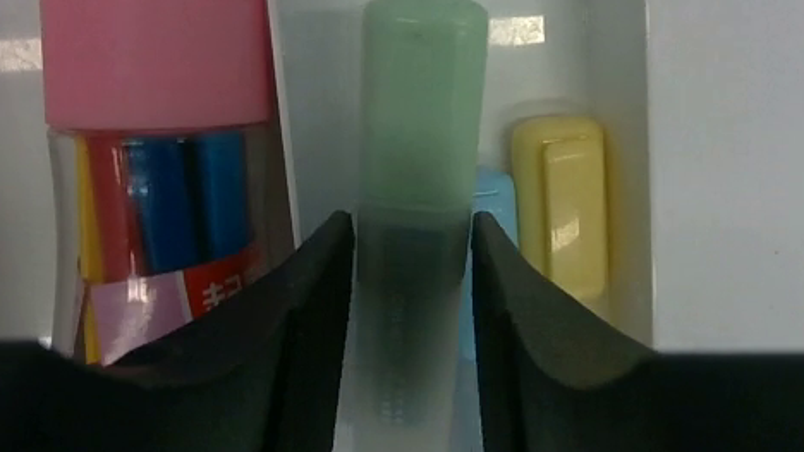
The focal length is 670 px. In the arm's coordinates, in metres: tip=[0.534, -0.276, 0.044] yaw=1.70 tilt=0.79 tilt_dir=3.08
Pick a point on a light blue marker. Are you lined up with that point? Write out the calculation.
Light blue marker: at (495, 201)
Where the gripper would land, going straight down: (405, 260)
Offset right in the picture: about 0.022 m
Offset up in the picture: about 0.012 m
Picture right, in the arm's axes = (cos(yaw), sin(yaw)) = (cos(1.70), sin(1.70)) = (-0.129, 0.992)
Picture up, in the arm's axes = (-sin(yaw), cos(yaw)) = (-0.992, -0.129)
Move = offset right * picture right + offset up * picture up = 0.022 * (-0.129, 0.992) + 0.012 * (-0.992, -0.129) = (-0.015, 0.020) m
Goal = tip + move = (0.534, -0.276) + (-0.015, 0.020) = (0.519, -0.256) m
Length of the move = sqrt((-0.015)^2 + 0.020^2) = 0.025 m
Lined up (within 0.02 m)? 0.025 >= 0.02, so no
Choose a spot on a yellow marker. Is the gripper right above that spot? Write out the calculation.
Yellow marker: at (555, 186)
Where the gripper would land, going straight down: (405, 260)
Offset right in the picture: about 0.036 m
Offset up in the picture: about 0.015 m
Picture right, in the arm's axes = (cos(yaw), sin(yaw)) = (cos(1.70), sin(1.70)) = (-0.129, 0.992)
Picture up, in the arm's axes = (-sin(yaw), cos(yaw)) = (-0.992, -0.129)
Move = offset right * picture right + offset up * picture up = 0.036 * (-0.129, 0.992) + 0.015 * (-0.992, -0.129) = (-0.020, 0.034) m
Goal = tip + move = (0.534, -0.276) + (-0.020, 0.034) = (0.514, -0.242) m
Length of the move = sqrt((-0.020)^2 + 0.034^2) = 0.039 m
Lined up (within 0.02 m)? 0.039 >= 0.02, so no
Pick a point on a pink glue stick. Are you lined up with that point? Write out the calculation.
Pink glue stick: at (158, 42)
Where the gripper would land, going straight down: (405, 260)
Offset right in the picture: about -0.047 m
Offset up in the picture: about 0.045 m
Picture right, in the arm's axes = (cos(yaw), sin(yaw)) = (cos(1.70), sin(1.70)) = (-0.129, 0.992)
Picture up, in the arm's axes = (-sin(yaw), cos(yaw)) = (-0.992, -0.129)
Move = offset right * picture right + offset up * picture up = -0.047 * (-0.129, 0.992) + 0.045 * (-0.992, -0.129) = (-0.039, -0.052) m
Goal = tip + move = (0.534, -0.276) + (-0.039, -0.052) = (0.495, -0.328) m
Length of the move = sqrt((-0.039)^2 + (-0.052)^2) = 0.065 m
Lined up (within 0.02 m)? 0.065 >= 0.02, so no
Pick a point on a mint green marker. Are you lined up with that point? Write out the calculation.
Mint green marker: at (423, 85)
Where the gripper would land, going straight down: (405, 260)
Offset right in the picture: about 0.001 m
Offset up in the picture: about 0.039 m
Picture right, in the arm's axes = (cos(yaw), sin(yaw)) = (cos(1.70), sin(1.70)) = (-0.129, 0.992)
Picture up, in the arm's axes = (-sin(yaw), cos(yaw)) = (-0.992, -0.129)
Move = offset right * picture right + offset up * picture up = 0.001 * (-0.129, 0.992) + 0.039 * (-0.992, -0.129) = (-0.039, -0.004) m
Goal = tip + move = (0.534, -0.276) + (-0.039, -0.004) = (0.495, -0.280) m
Length of the move = sqrt((-0.039)^2 + (-0.004)^2) = 0.039 m
Lined up (within 0.02 m)? 0.039 >= 0.02, so no
